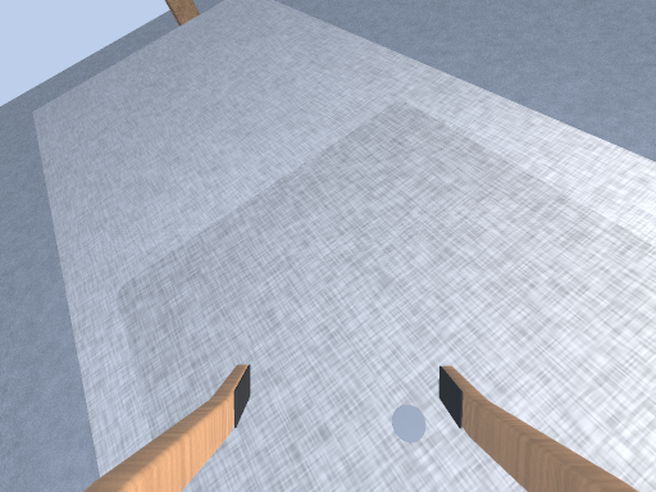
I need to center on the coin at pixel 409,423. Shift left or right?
Right.
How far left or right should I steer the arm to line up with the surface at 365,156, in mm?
Right 38 millimetres.
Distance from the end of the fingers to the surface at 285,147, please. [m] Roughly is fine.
Approximately 0.33 metres.
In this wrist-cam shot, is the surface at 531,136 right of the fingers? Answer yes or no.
Yes.
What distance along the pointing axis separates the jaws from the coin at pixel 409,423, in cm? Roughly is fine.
Approximately 7 centimetres.
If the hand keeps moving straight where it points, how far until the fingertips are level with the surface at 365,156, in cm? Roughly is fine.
Approximately 23 centimetres.
